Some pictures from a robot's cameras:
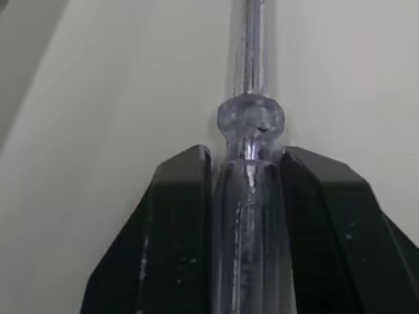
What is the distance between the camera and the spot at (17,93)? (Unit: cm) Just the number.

10.5

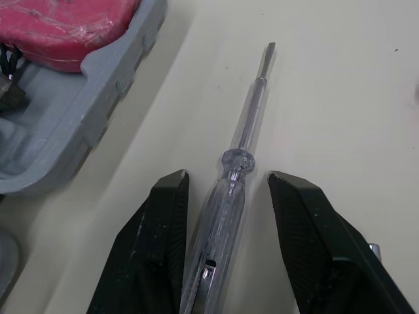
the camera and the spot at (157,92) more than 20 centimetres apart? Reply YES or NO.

NO.

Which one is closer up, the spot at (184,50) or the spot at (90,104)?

spot at (90,104)

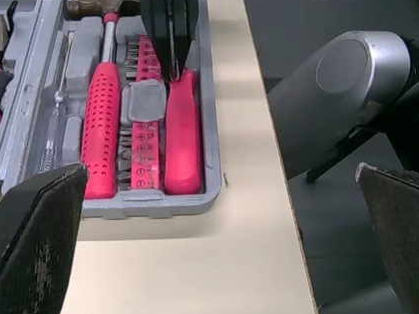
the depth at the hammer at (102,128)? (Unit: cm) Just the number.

23.7

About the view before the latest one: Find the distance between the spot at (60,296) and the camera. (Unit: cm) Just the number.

8.6

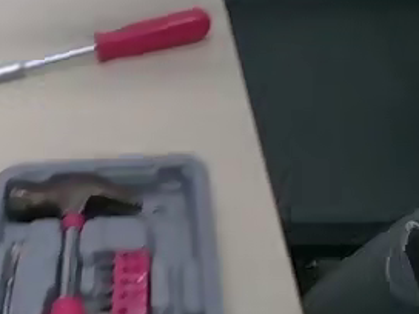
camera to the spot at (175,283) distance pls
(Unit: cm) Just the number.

29.2

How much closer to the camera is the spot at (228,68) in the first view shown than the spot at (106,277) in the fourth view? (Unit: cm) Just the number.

18.4

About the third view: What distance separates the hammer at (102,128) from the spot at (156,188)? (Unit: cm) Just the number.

5.2

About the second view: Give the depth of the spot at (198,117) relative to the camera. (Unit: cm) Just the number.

11.4

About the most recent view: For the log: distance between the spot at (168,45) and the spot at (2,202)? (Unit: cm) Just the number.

18.4

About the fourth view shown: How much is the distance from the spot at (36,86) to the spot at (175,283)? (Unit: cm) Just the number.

20.1

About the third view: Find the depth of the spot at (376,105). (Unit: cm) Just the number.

37.1

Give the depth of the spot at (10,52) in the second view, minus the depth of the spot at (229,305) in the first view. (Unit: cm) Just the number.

2.3

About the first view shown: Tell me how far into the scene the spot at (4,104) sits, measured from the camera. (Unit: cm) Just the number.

10.5

